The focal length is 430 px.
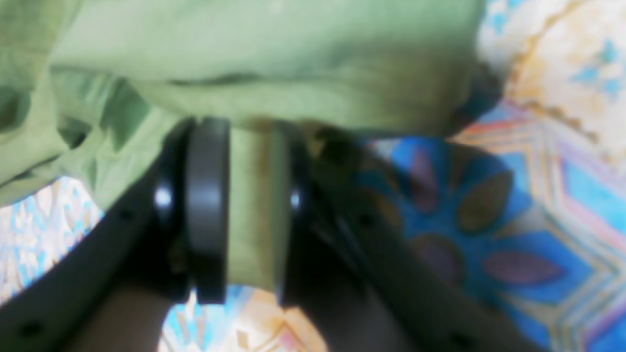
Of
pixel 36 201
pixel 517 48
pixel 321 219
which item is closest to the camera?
pixel 321 219

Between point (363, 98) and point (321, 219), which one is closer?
point (321, 219)

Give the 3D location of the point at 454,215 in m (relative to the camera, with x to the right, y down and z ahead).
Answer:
(0.037, 0.011, 0.123)

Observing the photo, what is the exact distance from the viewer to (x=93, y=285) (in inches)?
2.44

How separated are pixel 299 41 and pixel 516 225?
0.070 metres

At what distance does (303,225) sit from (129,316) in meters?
0.037

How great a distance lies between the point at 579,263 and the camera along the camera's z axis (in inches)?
4.25

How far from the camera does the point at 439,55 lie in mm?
107

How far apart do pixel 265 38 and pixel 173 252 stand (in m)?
0.063

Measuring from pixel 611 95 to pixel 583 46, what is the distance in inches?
0.48

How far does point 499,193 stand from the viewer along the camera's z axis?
116mm

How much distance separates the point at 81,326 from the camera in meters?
0.056

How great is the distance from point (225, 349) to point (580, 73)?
0.159 meters

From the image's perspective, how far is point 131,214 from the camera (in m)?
0.078

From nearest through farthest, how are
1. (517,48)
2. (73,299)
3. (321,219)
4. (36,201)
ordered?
1. (73,299)
2. (321,219)
3. (517,48)
4. (36,201)

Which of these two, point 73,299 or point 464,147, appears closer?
point 73,299

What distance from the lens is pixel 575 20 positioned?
0.105 m

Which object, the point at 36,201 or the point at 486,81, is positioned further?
the point at 36,201

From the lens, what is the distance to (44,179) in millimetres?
289

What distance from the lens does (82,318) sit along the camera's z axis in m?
0.057

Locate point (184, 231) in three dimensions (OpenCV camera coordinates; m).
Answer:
(-0.026, 0.011, 0.086)

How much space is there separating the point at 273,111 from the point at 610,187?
0.082m

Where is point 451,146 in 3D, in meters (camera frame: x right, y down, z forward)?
(0.036, -0.008, 0.122)
